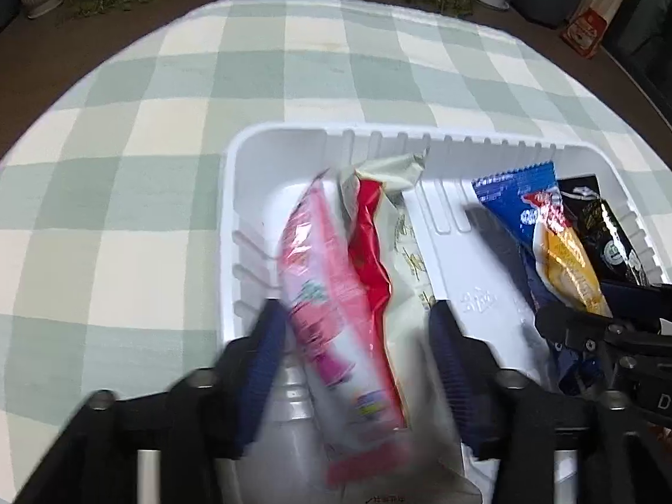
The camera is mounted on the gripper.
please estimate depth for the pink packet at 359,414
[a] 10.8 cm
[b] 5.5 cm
[a] 10.8 cm

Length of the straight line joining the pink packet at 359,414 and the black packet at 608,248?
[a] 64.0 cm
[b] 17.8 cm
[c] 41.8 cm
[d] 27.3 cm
[b] 17.8 cm

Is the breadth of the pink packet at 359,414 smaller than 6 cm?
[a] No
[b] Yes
[b] Yes

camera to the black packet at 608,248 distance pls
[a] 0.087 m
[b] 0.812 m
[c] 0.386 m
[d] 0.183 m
[d] 0.183 m

